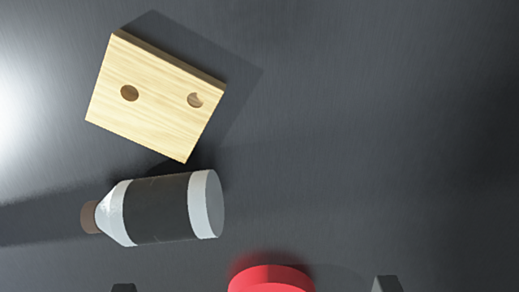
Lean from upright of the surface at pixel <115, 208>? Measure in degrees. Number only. 40
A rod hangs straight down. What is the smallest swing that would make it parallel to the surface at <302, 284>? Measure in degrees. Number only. 1
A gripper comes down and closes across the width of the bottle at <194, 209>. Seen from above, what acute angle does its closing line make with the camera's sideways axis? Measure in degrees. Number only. 78
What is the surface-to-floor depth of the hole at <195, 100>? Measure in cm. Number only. 0.4
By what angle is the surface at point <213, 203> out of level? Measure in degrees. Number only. 90
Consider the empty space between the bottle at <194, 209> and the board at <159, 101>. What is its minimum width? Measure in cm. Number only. 0.9
